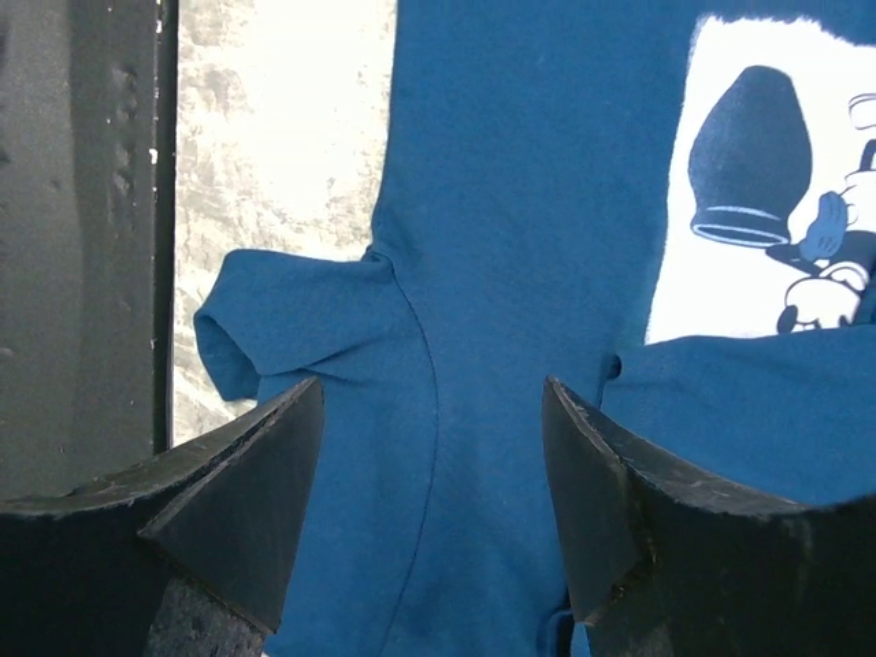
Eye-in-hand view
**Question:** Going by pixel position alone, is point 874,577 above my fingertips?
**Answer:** nope

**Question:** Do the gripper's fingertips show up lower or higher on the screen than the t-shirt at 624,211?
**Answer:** lower

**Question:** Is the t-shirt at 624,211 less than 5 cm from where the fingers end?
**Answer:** nope

